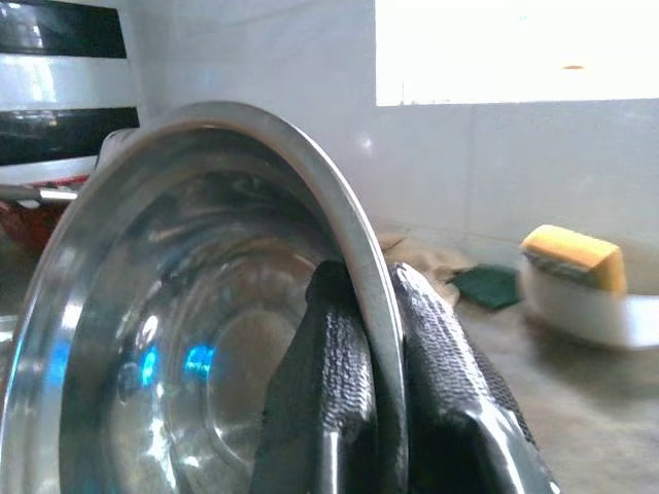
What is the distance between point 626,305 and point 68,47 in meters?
0.96

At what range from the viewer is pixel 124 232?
0.15 m

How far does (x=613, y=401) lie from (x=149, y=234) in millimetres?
305

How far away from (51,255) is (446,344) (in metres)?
0.14

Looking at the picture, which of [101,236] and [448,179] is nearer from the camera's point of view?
[101,236]

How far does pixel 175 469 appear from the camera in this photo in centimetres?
14.5

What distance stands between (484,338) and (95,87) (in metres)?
0.87

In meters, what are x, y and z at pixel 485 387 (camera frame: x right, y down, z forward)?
(0.022, 0.021, 0.060)

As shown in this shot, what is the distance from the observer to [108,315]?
156mm

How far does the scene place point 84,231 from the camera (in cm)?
14.7

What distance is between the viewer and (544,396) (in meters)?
0.28

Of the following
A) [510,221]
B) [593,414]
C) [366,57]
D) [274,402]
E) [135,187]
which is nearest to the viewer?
[274,402]

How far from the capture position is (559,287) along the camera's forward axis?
0.33m

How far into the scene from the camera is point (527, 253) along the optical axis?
34.8 centimetres

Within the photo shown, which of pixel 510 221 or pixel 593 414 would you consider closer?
pixel 593 414

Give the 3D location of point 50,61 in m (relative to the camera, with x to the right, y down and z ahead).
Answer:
(-0.526, -0.337, 0.781)

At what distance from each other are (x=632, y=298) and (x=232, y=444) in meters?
0.29

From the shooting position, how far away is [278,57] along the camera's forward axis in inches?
24.94

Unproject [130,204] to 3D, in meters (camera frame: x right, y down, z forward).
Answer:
(-0.070, -0.013, 0.146)

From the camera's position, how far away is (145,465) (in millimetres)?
146

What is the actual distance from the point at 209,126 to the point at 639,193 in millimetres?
409

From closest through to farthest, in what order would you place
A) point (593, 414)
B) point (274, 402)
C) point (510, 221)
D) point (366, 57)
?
point (274, 402) → point (593, 414) → point (510, 221) → point (366, 57)
